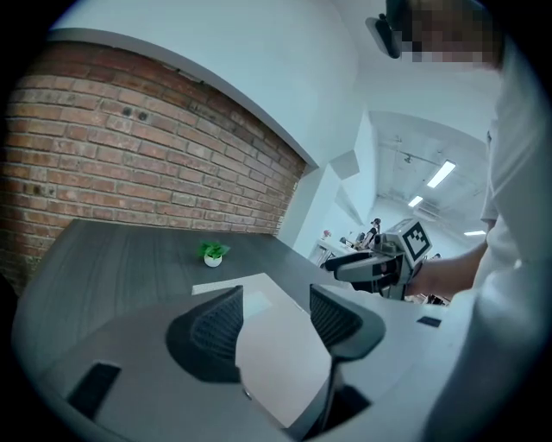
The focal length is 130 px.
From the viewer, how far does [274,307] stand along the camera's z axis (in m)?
0.300

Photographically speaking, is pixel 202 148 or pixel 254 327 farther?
pixel 202 148

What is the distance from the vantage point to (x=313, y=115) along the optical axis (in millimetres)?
695

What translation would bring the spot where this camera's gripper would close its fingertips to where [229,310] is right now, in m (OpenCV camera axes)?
(-0.039, 0.005, -0.036)

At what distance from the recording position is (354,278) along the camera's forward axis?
0.183 meters

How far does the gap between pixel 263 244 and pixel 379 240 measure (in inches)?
26.38

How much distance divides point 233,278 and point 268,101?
77.2 centimetres

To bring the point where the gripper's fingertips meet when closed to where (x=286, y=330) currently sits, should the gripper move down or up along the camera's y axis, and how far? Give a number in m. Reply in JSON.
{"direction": "down", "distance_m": 0.193}

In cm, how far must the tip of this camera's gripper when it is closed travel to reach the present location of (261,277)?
32.9

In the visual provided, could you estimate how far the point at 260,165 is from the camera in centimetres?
76.9

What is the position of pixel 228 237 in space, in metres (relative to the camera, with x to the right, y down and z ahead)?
(-0.273, 0.092, 0.713)

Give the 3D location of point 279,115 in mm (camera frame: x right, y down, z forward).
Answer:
(15, -537, 549)

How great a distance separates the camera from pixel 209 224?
689 mm

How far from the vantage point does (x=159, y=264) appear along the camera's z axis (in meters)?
0.321

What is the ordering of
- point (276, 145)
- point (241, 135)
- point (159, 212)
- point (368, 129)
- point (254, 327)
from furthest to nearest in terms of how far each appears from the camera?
1. point (368, 129)
2. point (276, 145)
3. point (241, 135)
4. point (159, 212)
5. point (254, 327)

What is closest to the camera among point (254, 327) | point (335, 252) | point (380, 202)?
point (254, 327)

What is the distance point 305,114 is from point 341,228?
253.5 cm

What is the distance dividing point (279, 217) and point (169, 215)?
0.787m

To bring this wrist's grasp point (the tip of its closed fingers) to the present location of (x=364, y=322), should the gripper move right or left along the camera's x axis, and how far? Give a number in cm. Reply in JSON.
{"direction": "right", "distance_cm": 2.7}

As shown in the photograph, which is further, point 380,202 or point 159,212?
point 380,202

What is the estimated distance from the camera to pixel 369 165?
2.158 m

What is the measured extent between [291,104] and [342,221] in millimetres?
2460

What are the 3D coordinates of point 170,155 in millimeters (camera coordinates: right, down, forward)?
(-447, -279, 427)

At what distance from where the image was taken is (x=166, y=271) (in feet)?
1.029

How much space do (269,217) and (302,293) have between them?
64.1 centimetres

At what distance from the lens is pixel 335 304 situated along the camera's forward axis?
6.2cm

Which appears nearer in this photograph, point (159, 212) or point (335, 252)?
point (159, 212)
